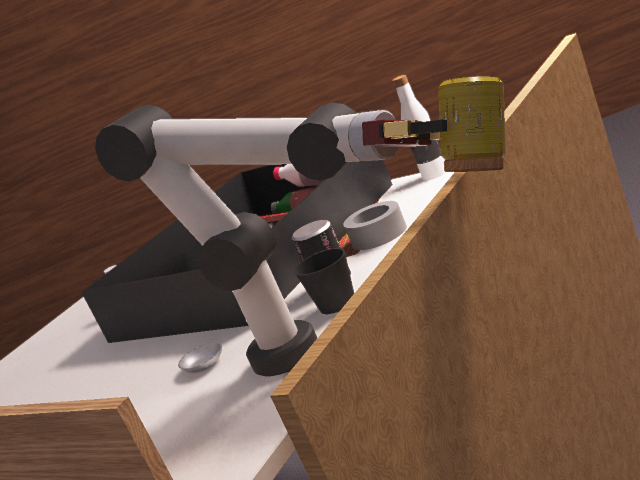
Which of the surface at [113, 143] or the bottle at pixel [414, 111] is the shorter distance from the camera?
(A) the bottle at pixel [414, 111]
(B) the surface at [113, 143]
(B)
How far away does the bowl at pixel [201, 357] sit from the point where this was shot?
(A) 144 cm
(B) 252 cm
(C) 439 cm
(A)
Depth reading at the jar at pixel [472, 124]?
(A) 48 cm
(B) 101 cm
(C) 11 cm
(D) 23 cm
(B)
